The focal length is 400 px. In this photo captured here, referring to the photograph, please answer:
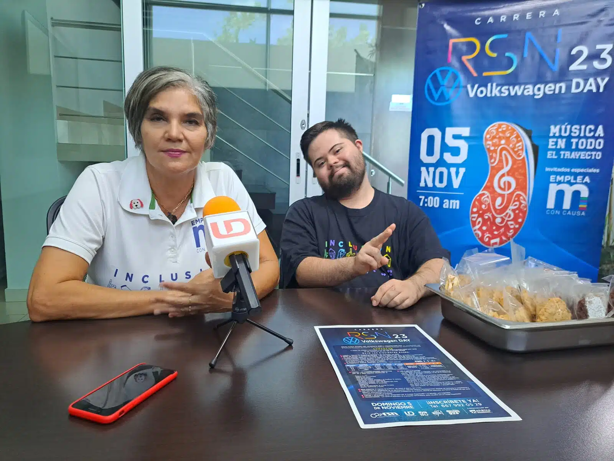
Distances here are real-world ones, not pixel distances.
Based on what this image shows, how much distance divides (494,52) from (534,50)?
22 centimetres

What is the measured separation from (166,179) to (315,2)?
2387 mm

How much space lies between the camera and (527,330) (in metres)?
0.84

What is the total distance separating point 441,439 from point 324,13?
317 cm

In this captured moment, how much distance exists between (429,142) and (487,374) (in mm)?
2253

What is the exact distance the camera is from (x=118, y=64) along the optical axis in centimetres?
306

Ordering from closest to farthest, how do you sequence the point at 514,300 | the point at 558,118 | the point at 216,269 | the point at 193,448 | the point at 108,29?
the point at 193,448 → the point at 216,269 → the point at 514,300 → the point at 558,118 → the point at 108,29

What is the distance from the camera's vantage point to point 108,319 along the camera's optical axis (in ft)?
3.29

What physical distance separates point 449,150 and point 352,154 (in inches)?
44.2

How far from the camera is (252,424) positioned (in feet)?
1.97

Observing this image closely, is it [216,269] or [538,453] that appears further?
[216,269]

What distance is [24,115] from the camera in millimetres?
3271

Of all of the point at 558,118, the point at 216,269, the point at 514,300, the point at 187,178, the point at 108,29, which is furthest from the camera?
the point at 108,29

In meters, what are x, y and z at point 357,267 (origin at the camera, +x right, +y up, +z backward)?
(0.17, -0.13, -1.34)

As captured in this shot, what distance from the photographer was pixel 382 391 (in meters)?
0.70

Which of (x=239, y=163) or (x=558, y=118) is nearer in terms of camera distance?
(x=558, y=118)

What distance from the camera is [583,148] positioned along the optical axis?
2434mm

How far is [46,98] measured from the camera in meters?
3.27

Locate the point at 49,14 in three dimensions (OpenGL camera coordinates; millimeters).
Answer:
(-2053, 1722, -3178)

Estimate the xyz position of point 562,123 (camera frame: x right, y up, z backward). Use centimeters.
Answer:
(157, 66, -246)

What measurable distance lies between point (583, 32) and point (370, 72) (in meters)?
1.53

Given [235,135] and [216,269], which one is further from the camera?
[235,135]

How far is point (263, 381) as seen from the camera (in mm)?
723
